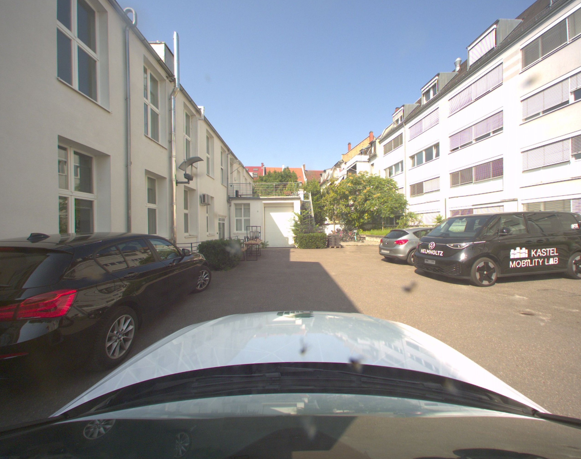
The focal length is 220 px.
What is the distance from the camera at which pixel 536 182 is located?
497 inches

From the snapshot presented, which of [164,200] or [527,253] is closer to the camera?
[527,253]

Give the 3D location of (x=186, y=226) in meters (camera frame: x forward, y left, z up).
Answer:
(11.73, 5.43, 0.17)

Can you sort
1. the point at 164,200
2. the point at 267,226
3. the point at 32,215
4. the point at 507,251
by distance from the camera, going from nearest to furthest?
the point at 32,215
the point at 507,251
the point at 164,200
the point at 267,226

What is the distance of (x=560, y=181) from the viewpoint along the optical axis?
11472mm

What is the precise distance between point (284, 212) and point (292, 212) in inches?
60.9

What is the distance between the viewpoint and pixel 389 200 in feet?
71.4

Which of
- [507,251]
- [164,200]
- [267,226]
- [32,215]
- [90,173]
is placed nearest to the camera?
[32,215]

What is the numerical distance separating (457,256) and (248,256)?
8.67 meters

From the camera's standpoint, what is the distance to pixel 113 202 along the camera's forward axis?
6.30 metres

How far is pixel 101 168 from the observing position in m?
6.21

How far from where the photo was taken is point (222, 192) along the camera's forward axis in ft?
54.0

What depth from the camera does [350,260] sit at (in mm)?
9890

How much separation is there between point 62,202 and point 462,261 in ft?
31.2

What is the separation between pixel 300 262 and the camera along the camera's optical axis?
371 inches

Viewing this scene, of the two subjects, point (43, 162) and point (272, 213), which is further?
point (272, 213)

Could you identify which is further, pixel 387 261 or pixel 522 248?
pixel 387 261

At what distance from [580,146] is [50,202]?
20.8m

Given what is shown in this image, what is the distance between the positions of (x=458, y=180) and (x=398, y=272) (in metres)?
15.5

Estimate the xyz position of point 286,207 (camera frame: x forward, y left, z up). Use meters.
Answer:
(18.48, 0.33, 1.85)

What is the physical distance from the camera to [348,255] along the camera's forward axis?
39.8 ft

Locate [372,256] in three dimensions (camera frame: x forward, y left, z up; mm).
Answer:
(11389, -4220, -1357)

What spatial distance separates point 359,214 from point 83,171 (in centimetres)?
2245
